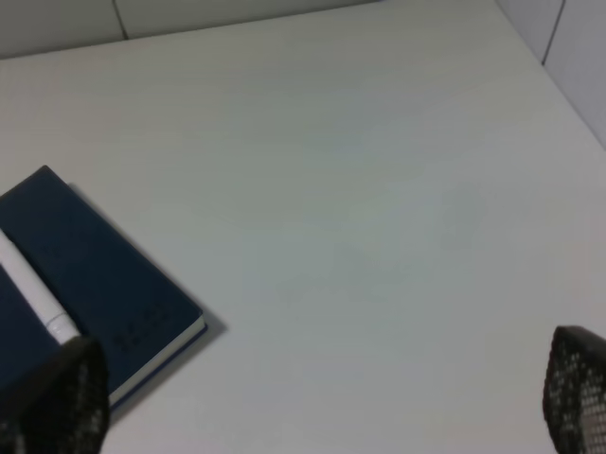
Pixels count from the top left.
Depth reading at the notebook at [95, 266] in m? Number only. 0.436
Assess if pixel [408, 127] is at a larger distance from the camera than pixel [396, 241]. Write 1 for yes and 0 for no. 1
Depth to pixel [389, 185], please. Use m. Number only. 0.505
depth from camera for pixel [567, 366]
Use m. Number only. 0.106
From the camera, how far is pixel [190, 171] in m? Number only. 0.525
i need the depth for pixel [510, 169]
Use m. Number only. 0.511
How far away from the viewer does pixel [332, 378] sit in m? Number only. 0.392
